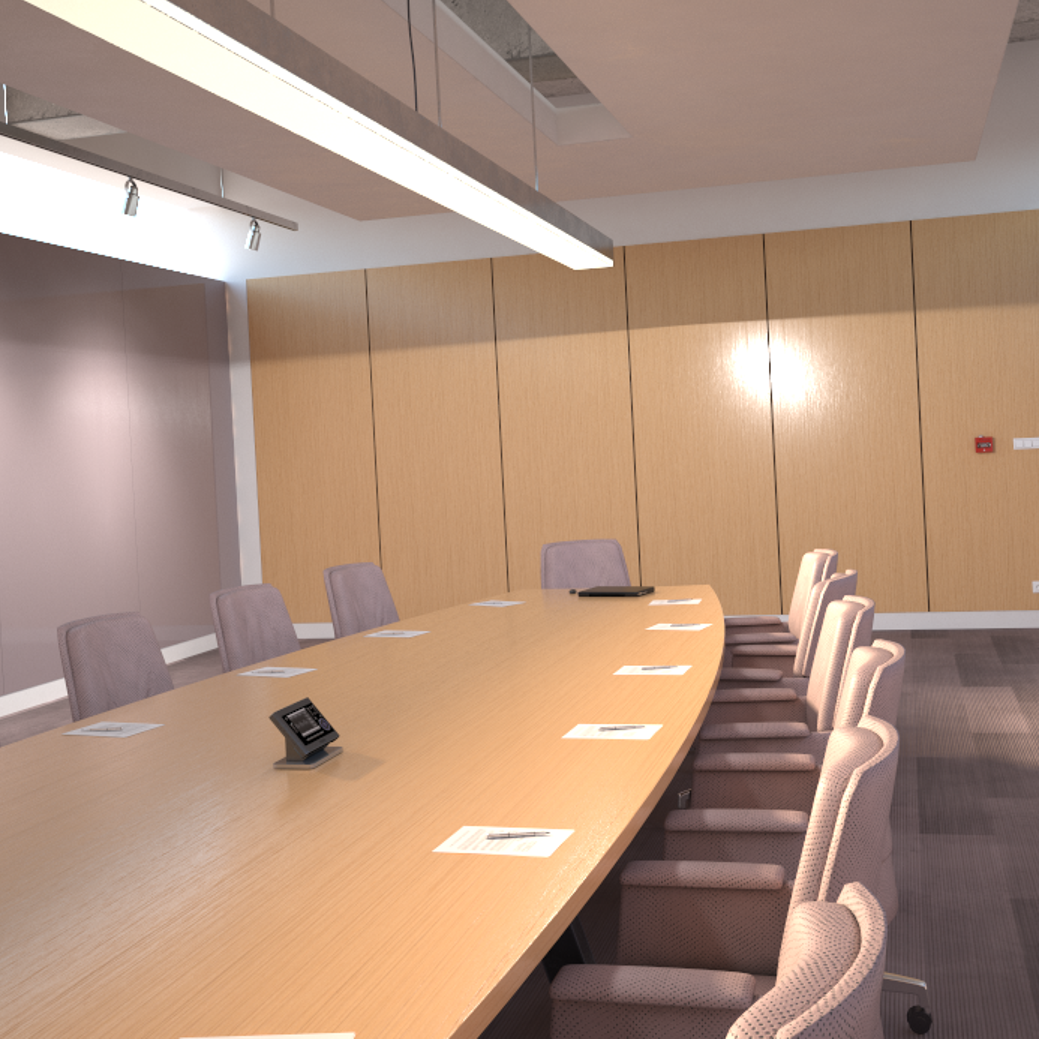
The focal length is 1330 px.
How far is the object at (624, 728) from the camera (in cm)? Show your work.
Edges: (598, 728), (644, 727)
True size ≈ 12.1 cm
Apparent size = √((644 − 598)² + (728 − 727)²) = 46 px
Distance from the camera = focal length × true size ÷ apparent size = 1330 × 12.1 ÷ 46 = 349.8 cm
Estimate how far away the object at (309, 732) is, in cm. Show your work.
Edges: (270, 716), (340, 753)
True size ≈ 19.6 cm
Apparent size = √((340 − 270)² + (753 − 716)²) = 79 px
Distance from the camera = focal length × true size ÷ apparent size = 1330 × 19.6 ÷ 79 = 330.0 cm
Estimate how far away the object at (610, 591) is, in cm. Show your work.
Edges: (575, 591), (655, 591)
True size ≈ 39.7 cm
Apparent size = 655 − 575 = 80 px
Distance from the camera = focal length × true size ÷ apparent size = 1330 × 39.7 ÷ 80 = 660.0 cm
